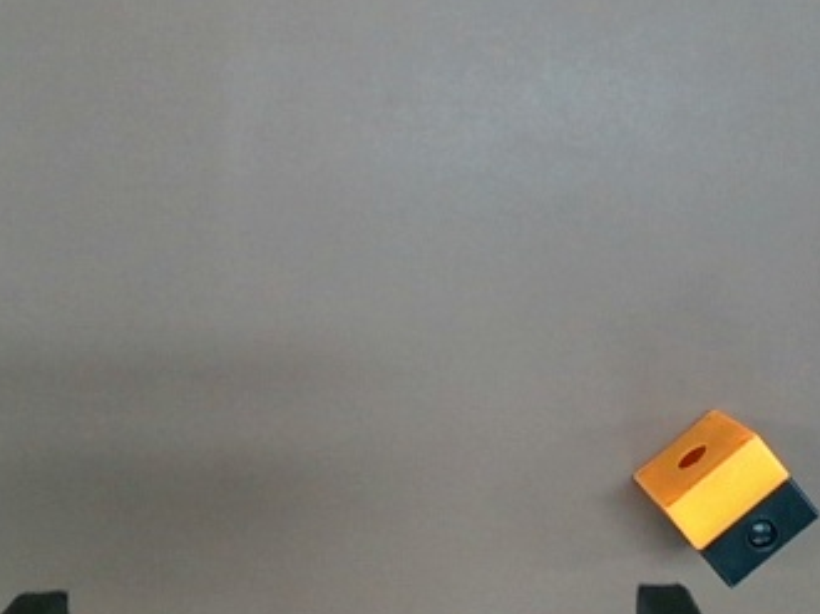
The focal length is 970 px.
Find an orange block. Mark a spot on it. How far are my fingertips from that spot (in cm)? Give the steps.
Where the fingertips would meet: at (355, 605), depth ≈ 16.4 cm
Orange block: at (719, 468), depth ≈ 57.2 cm
Ahead = object depth − fingertip depth = 57.2 − 16.4 = 40.8 cm
Right of the fingertips ≈ 19.0 cm
Down from the fingertips ≈ 6.8 cm
Straight-line distance = √(ahead² + right² + down²) = √(40.8² + 19.0² + 6.8²) = 45.5 cm
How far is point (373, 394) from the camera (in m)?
0.629
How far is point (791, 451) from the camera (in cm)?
64.5
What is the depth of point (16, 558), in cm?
62.3
